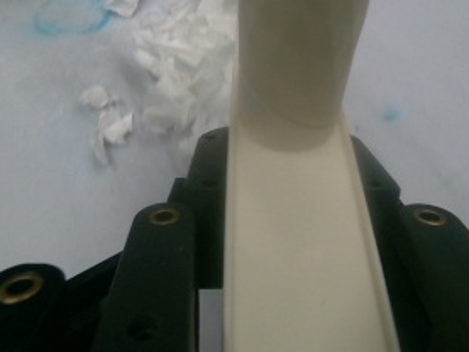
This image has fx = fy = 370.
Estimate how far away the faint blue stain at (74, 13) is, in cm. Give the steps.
Real size ≈ 4.6 cm
Edge pixels: (35, 16), (108, 11)
Size in pixels = √((108 - 35)² + (16 - 11)²) = 73 px
Depth = focal length · real size / size in pixels = 370 · 4.6 / 73 = 23.3 cm
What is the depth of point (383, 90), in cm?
21.6
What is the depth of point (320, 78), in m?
0.082
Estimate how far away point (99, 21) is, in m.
0.237
